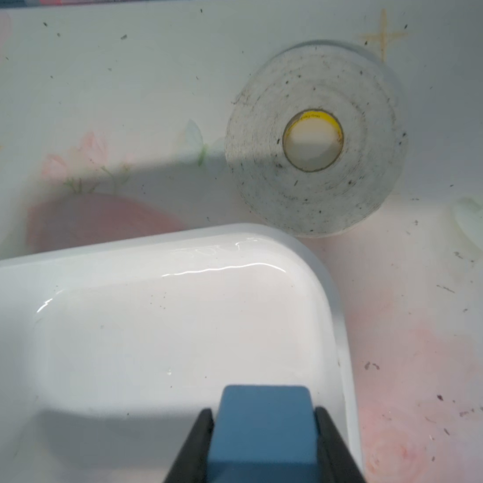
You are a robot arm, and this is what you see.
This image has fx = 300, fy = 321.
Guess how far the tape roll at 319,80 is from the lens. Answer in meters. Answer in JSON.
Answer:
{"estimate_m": 0.215}
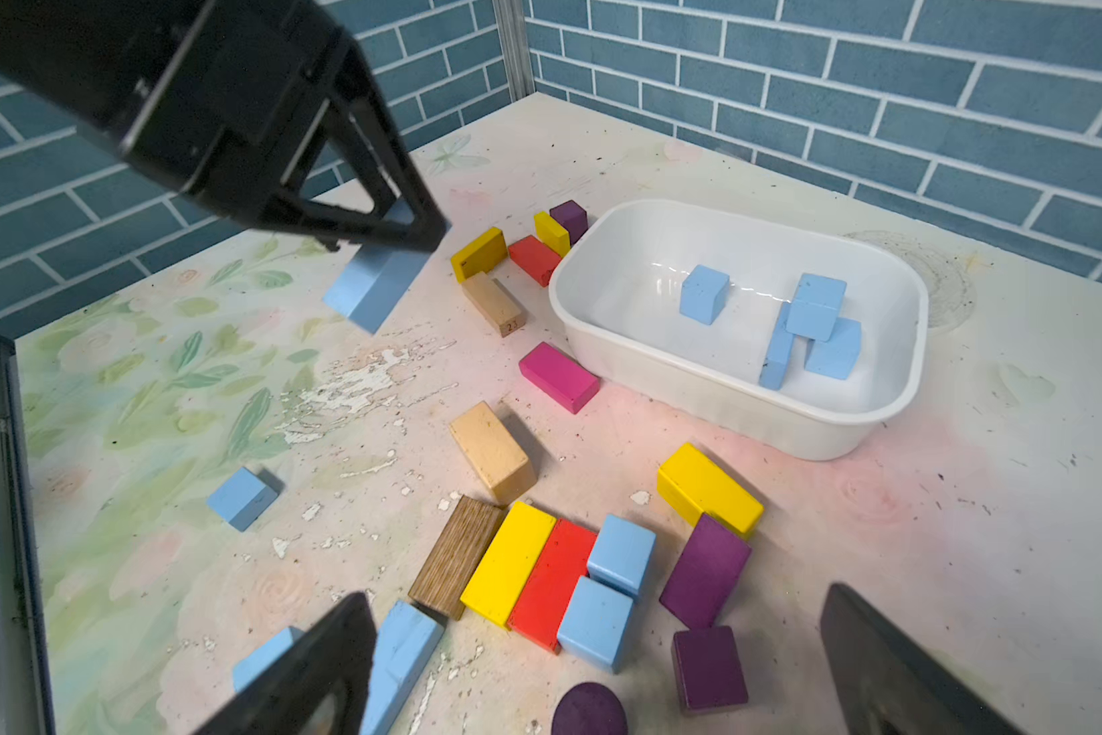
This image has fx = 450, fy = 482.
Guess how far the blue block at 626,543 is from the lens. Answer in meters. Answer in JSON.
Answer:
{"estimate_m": 0.249}
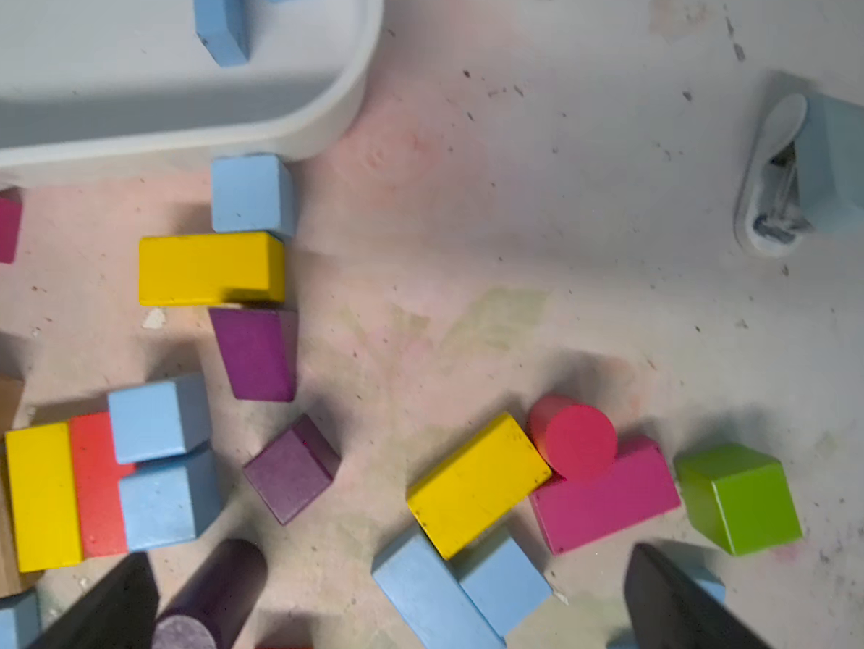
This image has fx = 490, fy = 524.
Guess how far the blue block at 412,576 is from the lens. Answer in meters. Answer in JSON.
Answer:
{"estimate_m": 0.213}
